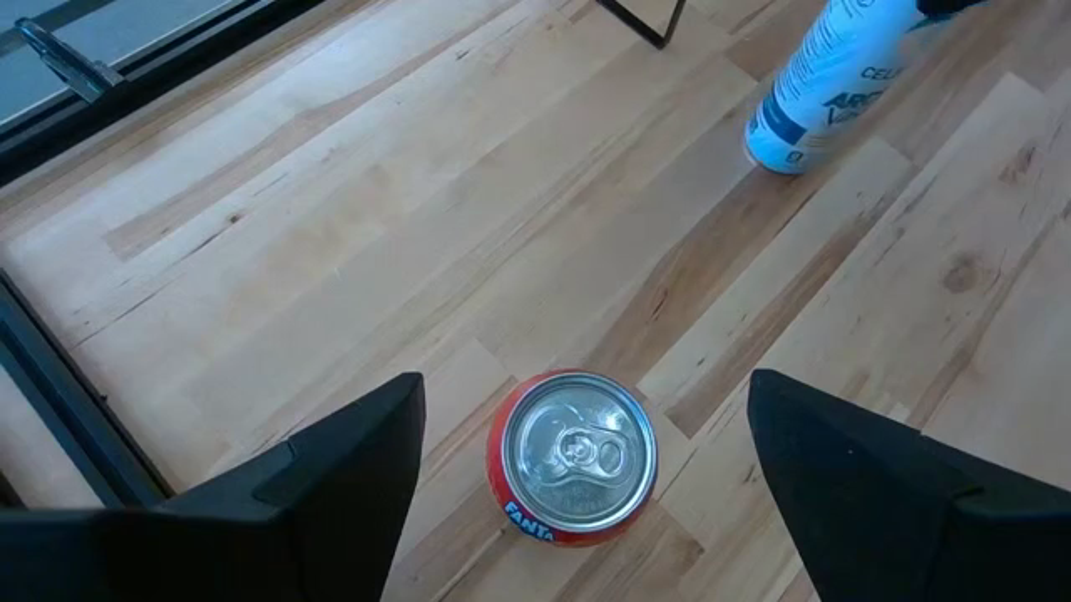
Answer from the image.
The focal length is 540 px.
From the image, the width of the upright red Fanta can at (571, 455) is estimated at 6 centimeters.
